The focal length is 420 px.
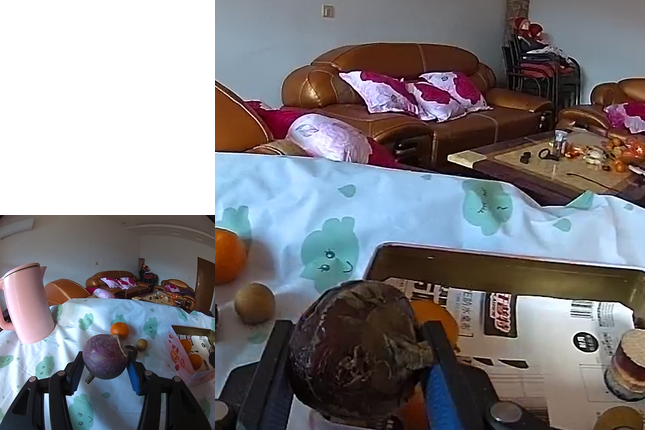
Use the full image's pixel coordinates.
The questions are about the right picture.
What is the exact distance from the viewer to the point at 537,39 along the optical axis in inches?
158.19

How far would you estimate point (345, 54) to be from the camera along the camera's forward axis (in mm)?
2663

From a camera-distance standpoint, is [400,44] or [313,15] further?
[400,44]

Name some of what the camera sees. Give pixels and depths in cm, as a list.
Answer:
- short cut cylinder [638,361]: 20.4 cm
- small tan fruit [256,304]: 24.5 cm
- mandarin [216,257]: 27.4 cm

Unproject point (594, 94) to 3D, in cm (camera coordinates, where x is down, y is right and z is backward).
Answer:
(-116.4, 164.2, -373.3)

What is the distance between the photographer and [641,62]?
3.659m

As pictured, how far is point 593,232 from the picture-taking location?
0.303 m

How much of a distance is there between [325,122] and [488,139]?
160.9 centimetres

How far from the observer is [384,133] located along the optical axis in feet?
6.861

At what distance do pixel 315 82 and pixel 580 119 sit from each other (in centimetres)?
221.6

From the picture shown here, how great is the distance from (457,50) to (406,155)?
1.755m

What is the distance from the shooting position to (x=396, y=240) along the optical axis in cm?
30.9

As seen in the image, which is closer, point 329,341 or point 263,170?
point 329,341

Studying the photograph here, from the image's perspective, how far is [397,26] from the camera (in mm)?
3167

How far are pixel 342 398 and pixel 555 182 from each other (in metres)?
1.586

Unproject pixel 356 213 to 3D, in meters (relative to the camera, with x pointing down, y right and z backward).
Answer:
(-0.001, -0.057, -0.317)

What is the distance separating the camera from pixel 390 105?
2387 mm

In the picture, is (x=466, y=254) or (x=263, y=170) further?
(x=263, y=170)
